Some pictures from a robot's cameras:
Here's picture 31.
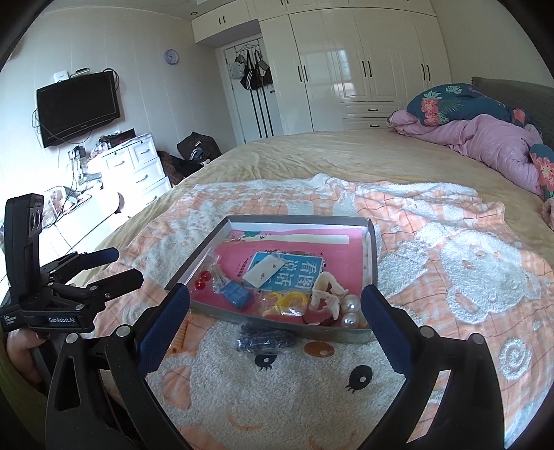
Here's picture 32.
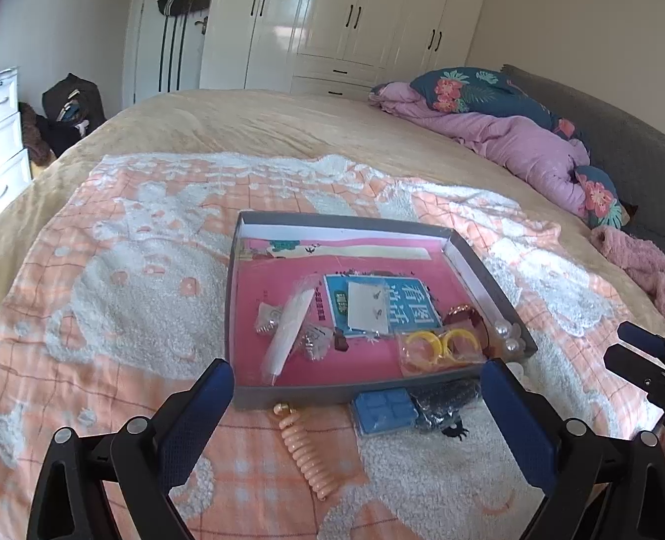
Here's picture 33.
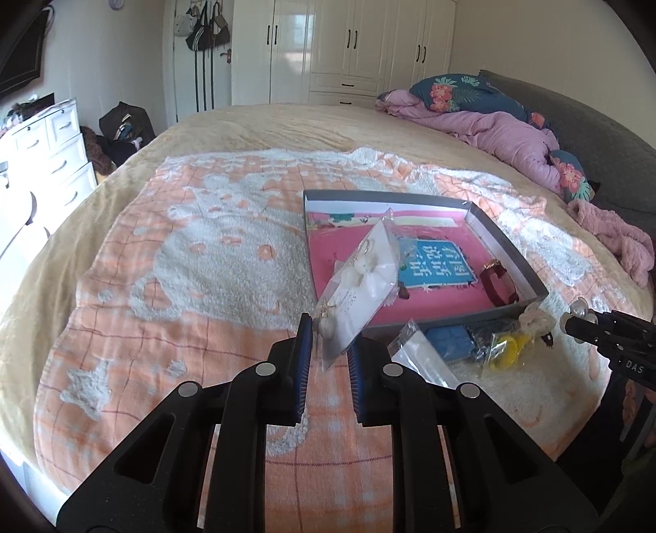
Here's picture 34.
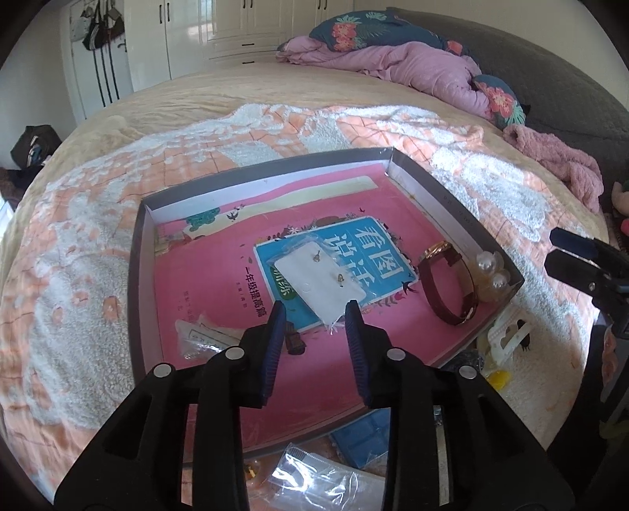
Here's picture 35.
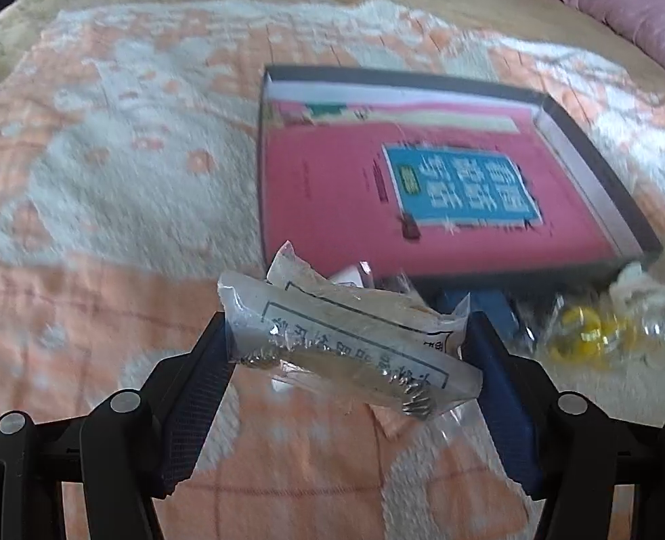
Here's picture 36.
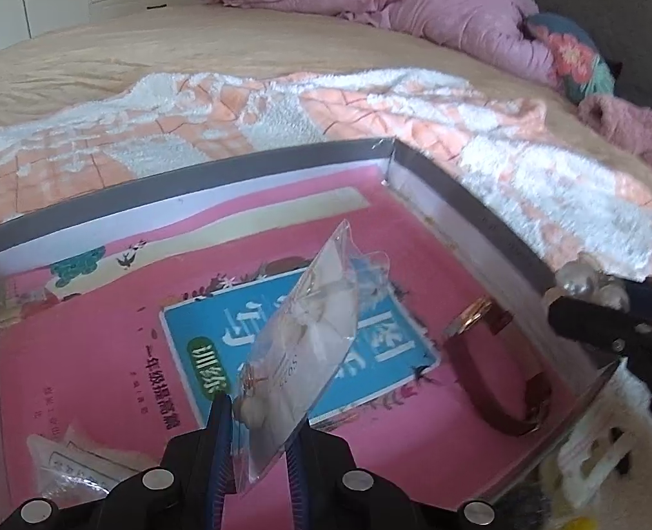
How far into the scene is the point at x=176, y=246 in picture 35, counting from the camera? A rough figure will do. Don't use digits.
twenty-five centimetres
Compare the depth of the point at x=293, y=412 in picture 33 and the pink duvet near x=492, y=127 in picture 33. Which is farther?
the pink duvet near x=492, y=127 in picture 33
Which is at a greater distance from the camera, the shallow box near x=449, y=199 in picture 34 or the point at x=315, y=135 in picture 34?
the point at x=315, y=135 in picture 34
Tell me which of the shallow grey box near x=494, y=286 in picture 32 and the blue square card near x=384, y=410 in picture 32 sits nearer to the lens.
the blue square card
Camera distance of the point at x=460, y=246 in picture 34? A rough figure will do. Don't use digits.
twenty-three centimetres
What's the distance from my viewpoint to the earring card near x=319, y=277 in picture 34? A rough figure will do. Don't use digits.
eighteen centimetres
